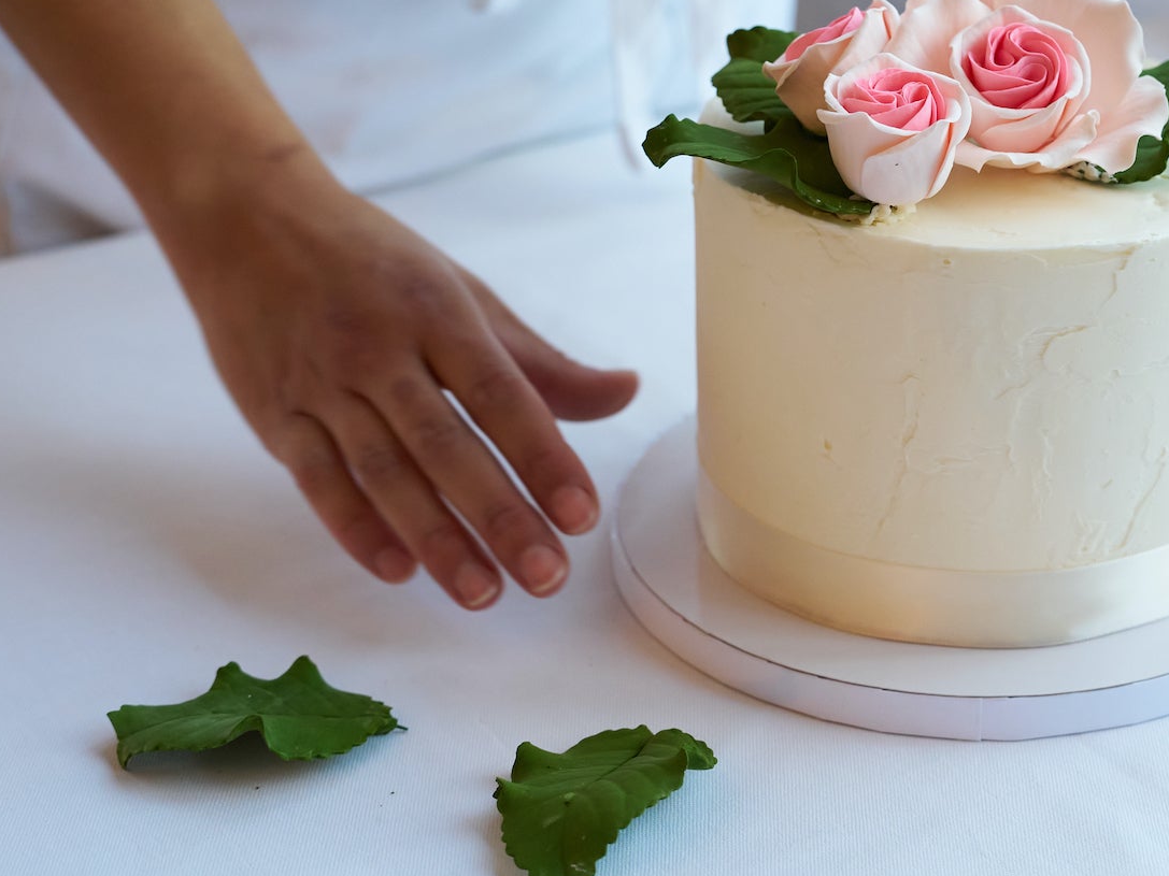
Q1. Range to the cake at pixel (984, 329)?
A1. about 938 millimetres

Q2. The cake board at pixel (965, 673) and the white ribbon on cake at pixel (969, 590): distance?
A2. about 26 millimetres

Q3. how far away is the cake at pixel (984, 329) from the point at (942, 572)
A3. about 91 millimetres

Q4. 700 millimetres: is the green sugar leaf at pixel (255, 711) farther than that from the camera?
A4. yes

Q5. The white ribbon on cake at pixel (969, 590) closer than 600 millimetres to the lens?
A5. no

